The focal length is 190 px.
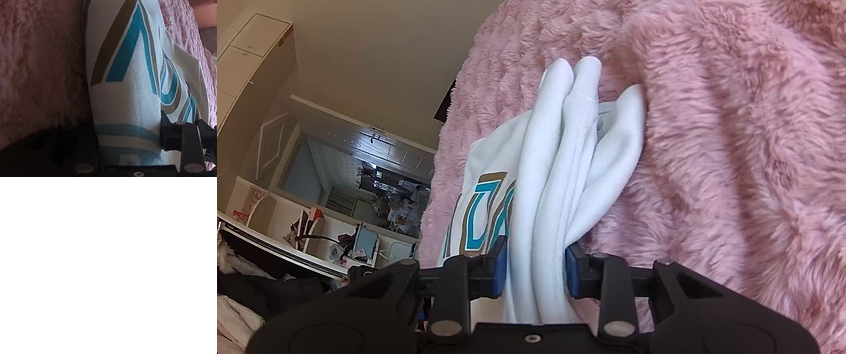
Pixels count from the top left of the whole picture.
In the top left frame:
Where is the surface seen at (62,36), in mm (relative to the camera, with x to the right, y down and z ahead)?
(-26, -28, 99)

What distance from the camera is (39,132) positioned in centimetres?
8.8

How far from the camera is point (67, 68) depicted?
10.3 cm

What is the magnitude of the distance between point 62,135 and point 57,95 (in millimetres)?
21

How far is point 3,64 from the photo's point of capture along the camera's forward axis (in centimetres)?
6.9

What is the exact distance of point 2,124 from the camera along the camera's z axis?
0.072 m

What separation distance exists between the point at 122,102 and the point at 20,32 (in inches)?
2.29

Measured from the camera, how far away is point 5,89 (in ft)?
0.232

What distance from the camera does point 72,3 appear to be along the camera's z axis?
0.104m

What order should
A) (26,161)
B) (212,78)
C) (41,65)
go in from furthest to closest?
(212,78)
(41,65)
(26,161)

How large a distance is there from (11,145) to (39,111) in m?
0.023

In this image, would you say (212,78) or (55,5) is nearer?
(55,5)

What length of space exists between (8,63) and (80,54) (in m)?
0.049

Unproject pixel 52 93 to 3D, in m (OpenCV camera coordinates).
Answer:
(-0.030, 0.003, 0.096)

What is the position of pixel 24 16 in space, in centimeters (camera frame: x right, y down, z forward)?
(-4.0, -3.1, 7.6)

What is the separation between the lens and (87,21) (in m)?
0.095

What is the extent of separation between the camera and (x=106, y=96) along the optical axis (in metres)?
0.091

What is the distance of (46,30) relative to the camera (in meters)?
0.090

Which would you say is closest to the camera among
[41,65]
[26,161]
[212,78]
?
[26,161]

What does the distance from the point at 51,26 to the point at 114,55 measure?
1.45 inches

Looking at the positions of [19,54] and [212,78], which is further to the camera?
[212,78]
